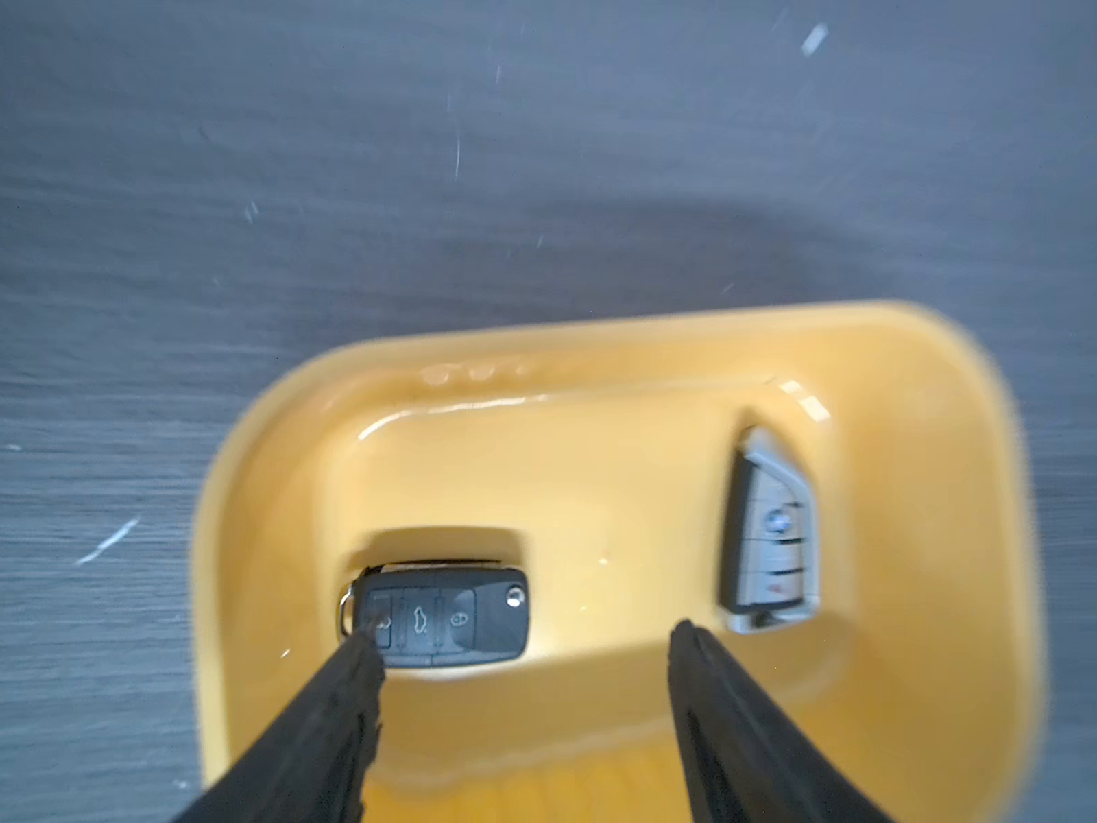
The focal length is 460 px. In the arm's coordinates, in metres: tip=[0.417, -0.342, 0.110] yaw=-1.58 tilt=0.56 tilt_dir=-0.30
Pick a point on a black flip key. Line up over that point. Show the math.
Black flip key: at (442, 612)
Spot straight below the gripper: (482, 559)
Error right in the image ~ -0.014 m
Error up in the image ~ -0.015 m
Image right, in the arm's axes = (cos(yaw), sin(yaw)) = (cos(-1.58), sin(-1.58)) = (-0.009, -1.000)
Image up, in the arm's axes = (-sin(yaw), cos(yaw)) = (1.000, -0.009)
Move = error right * image right + error up * image up = -0.014 * (-0.009, -1.000) + (-0.015) * (1.000, -0.009) = (-0.015, 0.014) m
Goal = tip + move = (0.417, -0.342) + (-0.015, 0.014) = (0.402, -0.328) m
Distance to move = sqrt((-0.015)**2 + 0.014**2) = 0.021 m
Lined up before moving (within 0.02 m)? 0.021 >= 0.02, so no
